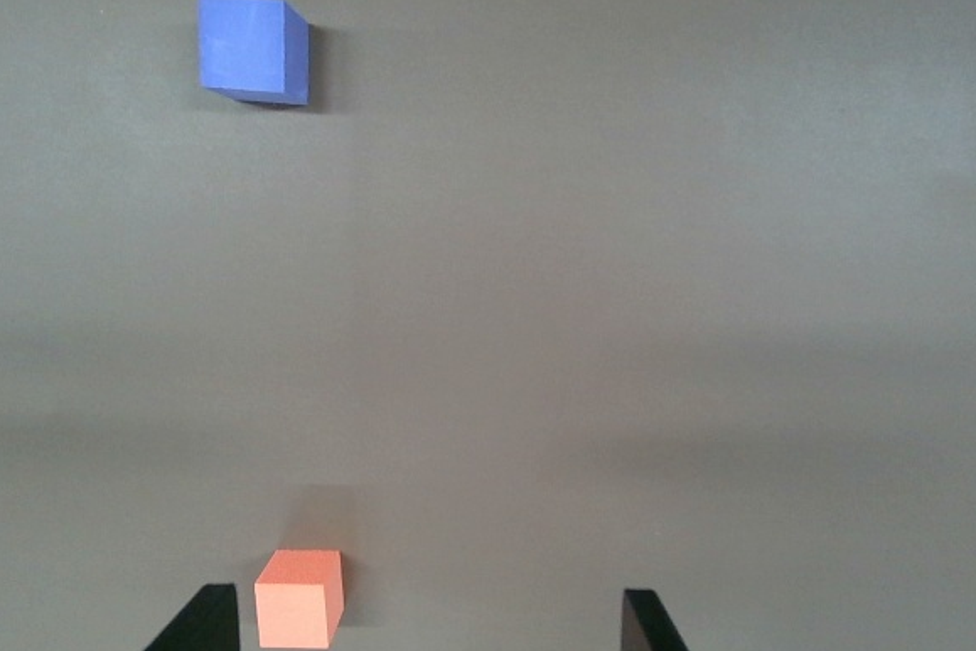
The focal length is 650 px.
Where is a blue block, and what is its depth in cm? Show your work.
Location: (252, 39)
Edge pixels: (199, 49), (307, 49)
Apparent size = 307 - 199 = 108 px
Actual size ≈ 7.7 cm
Depth = focal length · actual size / apparent size = 650 · 7.7 / 108 = 46.3 cm
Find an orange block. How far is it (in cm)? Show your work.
Location: (297, 587)
Edge pixels: (299, 550), (299, 646)
Apparent size = 646 - 550 = 96 px
Actual size ≈ 8.2 cm
Depth = focal length · actual size / apparent size = 650 · 8.2 / 96 = 55.5 cm
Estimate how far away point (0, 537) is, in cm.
60.9
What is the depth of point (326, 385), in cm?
56.9
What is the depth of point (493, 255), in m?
0.540
